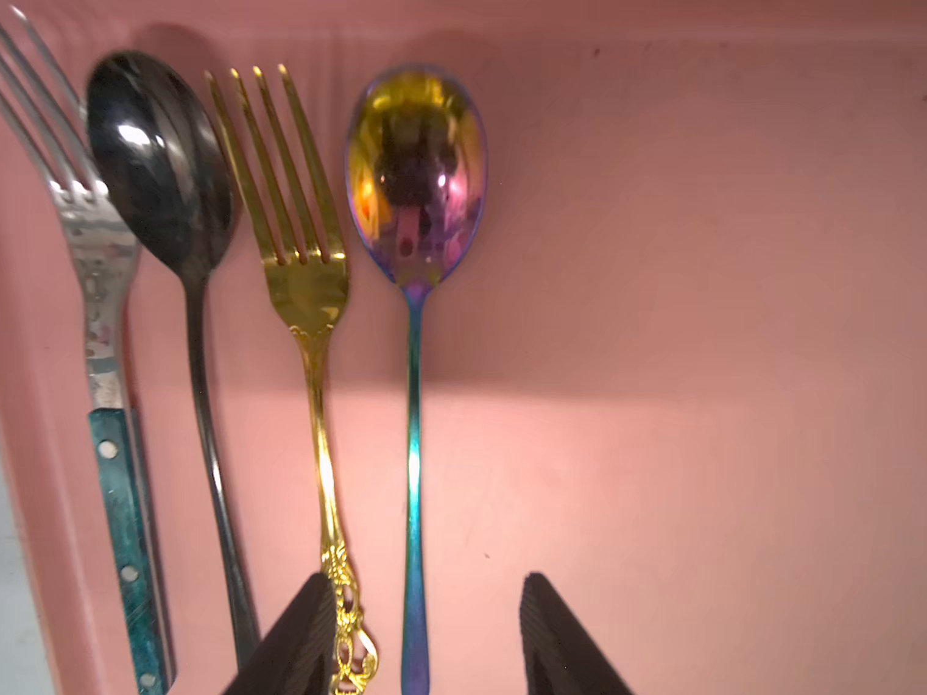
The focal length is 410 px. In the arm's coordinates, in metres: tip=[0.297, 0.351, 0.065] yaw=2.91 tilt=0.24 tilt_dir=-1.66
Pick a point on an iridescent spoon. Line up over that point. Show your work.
Iridescent spoon: pixel (413, 444)
Going straight down, the gripper lands at: (433, 479)
Error right in the picture: about -0.007 m
Error up in the picture: about 0.013 m
Picture right, in the arm's axes = (cos(yaw), sin(yaw)) = (cos(2.91), sin(2.91)) = (-0.973, 0.230)
Picture up, in the arm's axes = (-sin(yaw), cos(yaw)) = (-0.230, -0.973)
Move = error right * picture right + error up * picture up = -0.007 * (-0.973, 0.230) + 0.013 * (-0.230, -0.973) = (0.004, -0.014) m
New position = tip + move = (0.297, 0.351) + (0.004, -0.014) = (0.301, 0.337) m
Length of the move = sqrt(0.004^2 + (-0.014)^2) = 0.015 m
Lined up before the move (within 0.02 m)? 0.015 < 0.02, so yes
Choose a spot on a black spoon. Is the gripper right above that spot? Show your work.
Black spoon: pixel (163, 164)
Going straight down, the gripper lands at: (433, 479)
Error right in the picture: about -0.075 m
Error up in the picture: about 0.094 m
Picture right, in the arm's axes = (cos(yaw), sin(yaw)) = (cos(2.91), sin(2.91)) = (-0.973, 0.230)
Picture up, in the arm's axes = (-sin(yaw), cos(yaw)) = (-0.230, -0.973)
Move = error right * picture right + error up * picture up = -0.075 * (-0.973, 0.230) + 0.094 * (-0.230, -0.973) = (0.051, -0.109) m
New position = tip + move = (0.297, 0.351) + (0.051, -0.109) = (0.348, 0.242) m
Length of the move = sqrt(0.051^2 + (-0.109)^2) = 0.120 m
Lined up (within 0.02 m)? 0.120 >= 0.02, so no
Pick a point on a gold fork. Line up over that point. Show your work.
Gold fork: pixel (310, 304)
Going straight down, the gripper lands at: (433, 479)
Error right in the picture: about -0.039 m
Error up in the picture: about 0.058 m
Picture right, in the arm's axes = (cos(yaw), sin(yaw)) = (cos(2.91), sin(2.91)) = (-0.973, 0.230)
Picture up, in the arm's axes = (-sin(yaw), cos(yaw)) = (-0.230, -0.973)
Move = error right * picture right + error up * picture up = -0.039 * (-0.973, 0.230) + 0.058 * (-0.230, -0.973) = (0.025, -0.065) m
New position = tip + move = (0.297, 0.351) + (0.025, -0.065) = (0.322, 0.286) m
Length of the move = sqrt(0.025^2 + (-0.065)^2) = 0.070 m
Lined up before the move (within 0.02 m)? 0.070 >= 0.02, so no
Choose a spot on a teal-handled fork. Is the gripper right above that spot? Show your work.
Teal-handled fork: pixel (105, 315)
Going straight down, the gripper lands at: (433, 479)
Error right in the picture: about -0.108 m
Error up in the picture: about 0.054 m
Picture right, in the arm's axes = (cos(yaw), sin(yaw)) = (cos(2.91), sin(2.91)) = (-0.973, 0.230)
Picture up, in the arm's axes = (-sin(yaw), cos(yaw)) = (-0.230, -0.973)
Move = error right * picture right + error up * picture up = -0.108 * (-0.973, 0.230) + 0.054 * (-0.230, -0.973) = (0.093, -0.077) m
New position = tip + move = (0.297, 0.351) + (0.093, -0.077) = (0.390, 0.274) m
Length of the move = sqrt(0.093^2 + (-0.077)^2) = 0.121 m
Lined up (within 0.02 m)? 0.121 >= 0.02, so no
